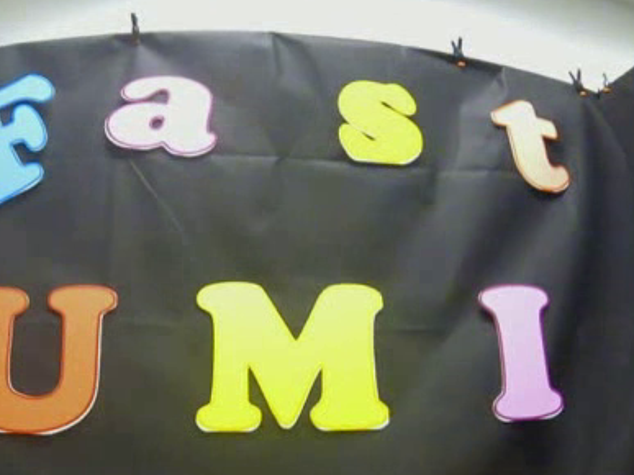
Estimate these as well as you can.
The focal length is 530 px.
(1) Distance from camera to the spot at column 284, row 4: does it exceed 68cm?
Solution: Yep
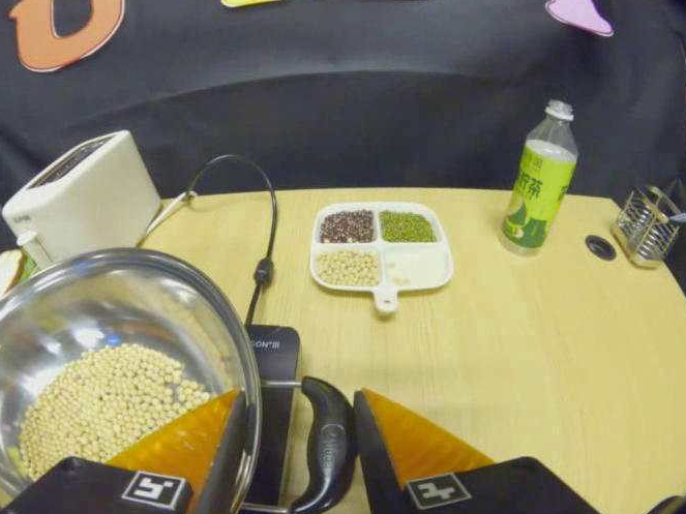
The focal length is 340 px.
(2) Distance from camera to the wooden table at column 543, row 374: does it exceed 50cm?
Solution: Nope
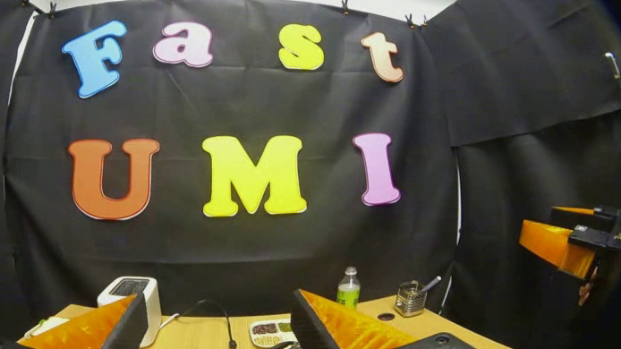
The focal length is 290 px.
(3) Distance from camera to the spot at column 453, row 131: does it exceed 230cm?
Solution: Nope
